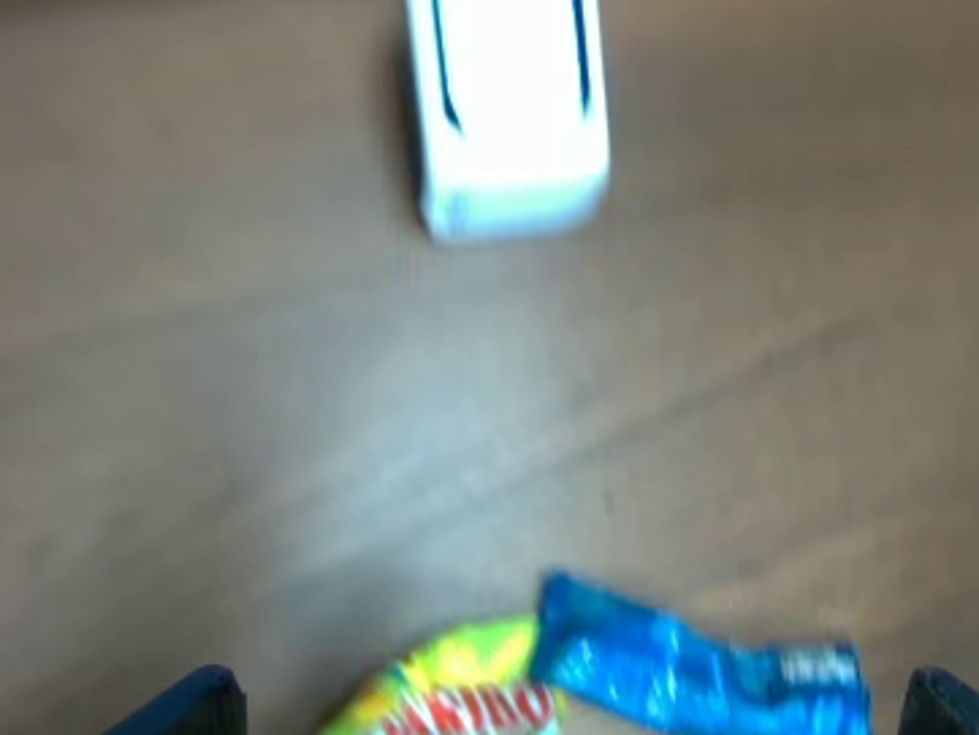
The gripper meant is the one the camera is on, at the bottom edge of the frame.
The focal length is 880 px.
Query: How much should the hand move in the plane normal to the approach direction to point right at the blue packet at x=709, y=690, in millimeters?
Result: 71 to the right; 236 down
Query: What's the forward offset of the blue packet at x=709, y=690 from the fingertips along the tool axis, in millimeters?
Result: 248
